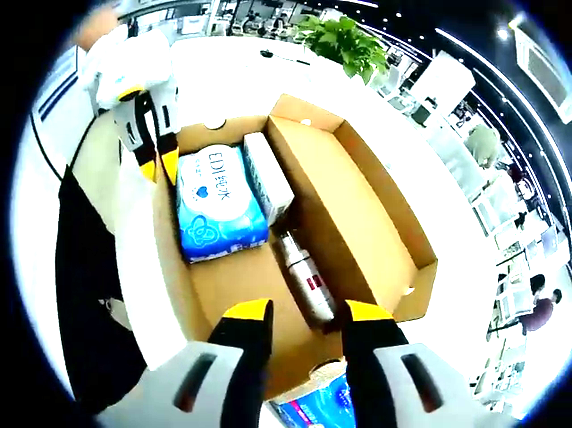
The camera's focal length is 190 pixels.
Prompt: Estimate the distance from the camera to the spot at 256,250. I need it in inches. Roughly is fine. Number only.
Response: 9

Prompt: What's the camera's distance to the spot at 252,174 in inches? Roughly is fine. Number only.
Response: 10

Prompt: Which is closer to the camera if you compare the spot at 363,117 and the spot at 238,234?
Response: spot at 238,234

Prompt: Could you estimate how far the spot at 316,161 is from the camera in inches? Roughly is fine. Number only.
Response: 9

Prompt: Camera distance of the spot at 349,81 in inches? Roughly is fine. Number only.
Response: 34

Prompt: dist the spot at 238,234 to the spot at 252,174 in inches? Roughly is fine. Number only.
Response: 4

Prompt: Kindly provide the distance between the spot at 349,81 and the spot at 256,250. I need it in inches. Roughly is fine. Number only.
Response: 43

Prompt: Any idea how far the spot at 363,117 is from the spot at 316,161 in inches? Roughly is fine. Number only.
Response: 20

